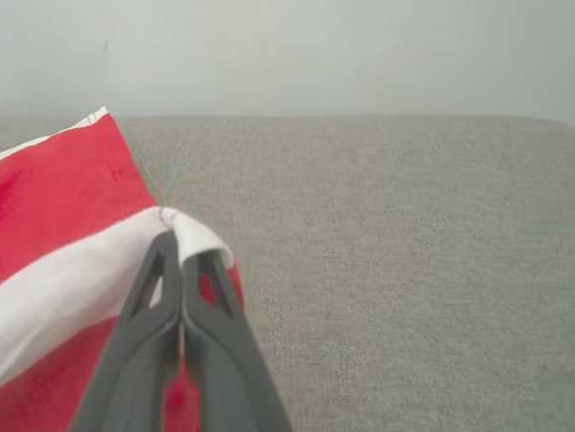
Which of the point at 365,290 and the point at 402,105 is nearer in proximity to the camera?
the point at 365,290

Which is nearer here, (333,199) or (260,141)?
(333,199)

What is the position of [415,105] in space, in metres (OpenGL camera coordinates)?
(0.138, 0.123, -0.565)

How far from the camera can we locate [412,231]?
326 millimetres

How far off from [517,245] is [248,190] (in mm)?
175

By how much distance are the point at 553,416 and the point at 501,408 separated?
0.075 feet

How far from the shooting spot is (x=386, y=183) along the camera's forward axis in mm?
364

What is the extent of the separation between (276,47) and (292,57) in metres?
0.02

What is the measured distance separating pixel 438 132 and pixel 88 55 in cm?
38.6

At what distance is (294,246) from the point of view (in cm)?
30.6

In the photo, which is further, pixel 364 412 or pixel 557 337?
pixel 557 337

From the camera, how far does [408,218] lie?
33.5 centimetres

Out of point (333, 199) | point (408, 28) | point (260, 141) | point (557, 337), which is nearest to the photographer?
point (557, 337)

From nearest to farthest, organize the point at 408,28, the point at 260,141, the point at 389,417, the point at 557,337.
the point at 389,417, the point at 557,337, the point at 260,141, the point at 408,28

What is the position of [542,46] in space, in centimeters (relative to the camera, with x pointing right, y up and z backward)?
(25.0, 16.8, -52.4)

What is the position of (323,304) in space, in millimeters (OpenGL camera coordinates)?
(19, -50, -274)

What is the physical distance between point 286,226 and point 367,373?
0.11 metres

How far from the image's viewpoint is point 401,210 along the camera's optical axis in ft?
1.12

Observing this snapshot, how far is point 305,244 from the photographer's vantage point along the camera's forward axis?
1.011 feet

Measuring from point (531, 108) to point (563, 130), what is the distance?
118mm

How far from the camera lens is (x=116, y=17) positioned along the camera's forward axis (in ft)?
1.65

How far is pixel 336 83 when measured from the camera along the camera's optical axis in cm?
55.1

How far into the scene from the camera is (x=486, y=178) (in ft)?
1.25
